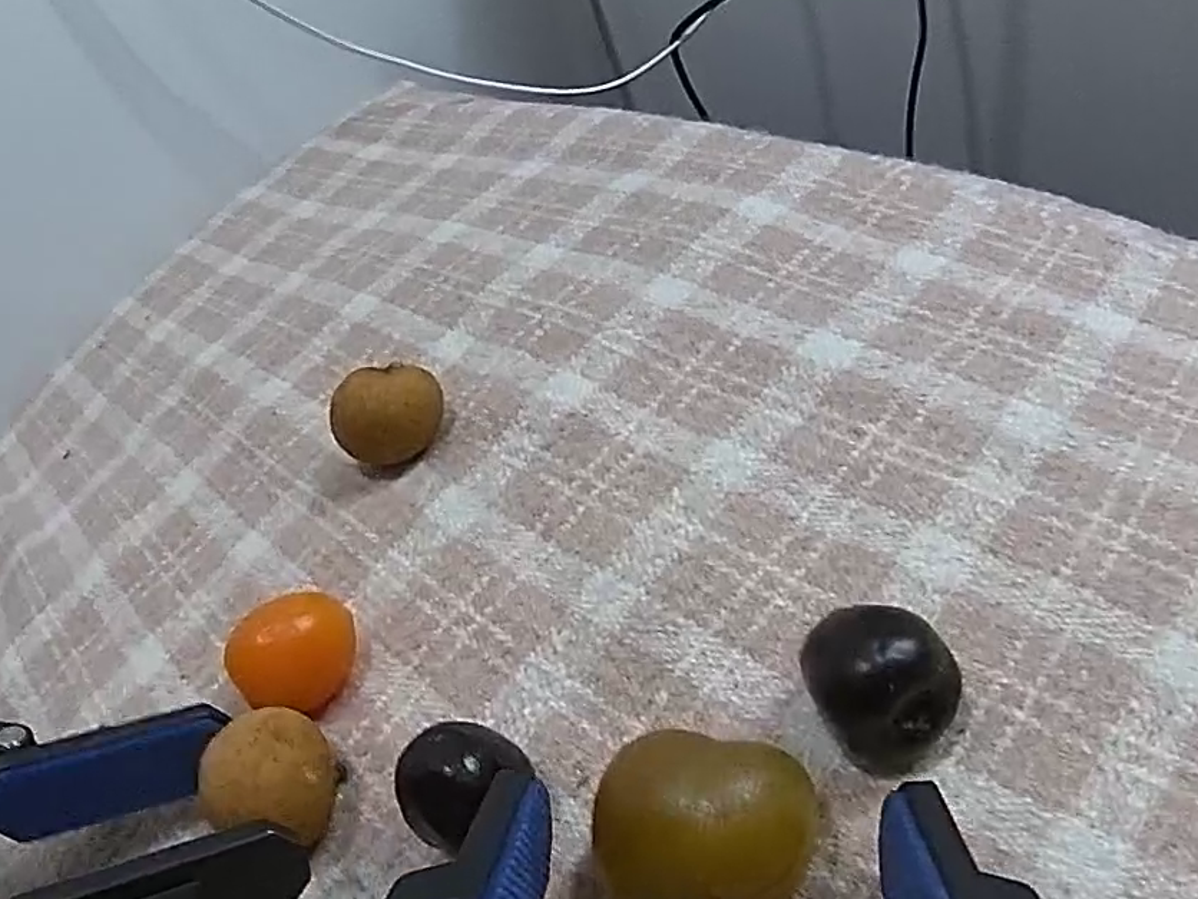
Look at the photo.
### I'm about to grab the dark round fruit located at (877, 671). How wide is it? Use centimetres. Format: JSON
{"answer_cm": 2.1}

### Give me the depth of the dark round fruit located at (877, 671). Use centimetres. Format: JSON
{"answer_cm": 12.6}

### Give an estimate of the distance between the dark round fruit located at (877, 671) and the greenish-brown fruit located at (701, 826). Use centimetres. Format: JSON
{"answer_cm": 3.4}

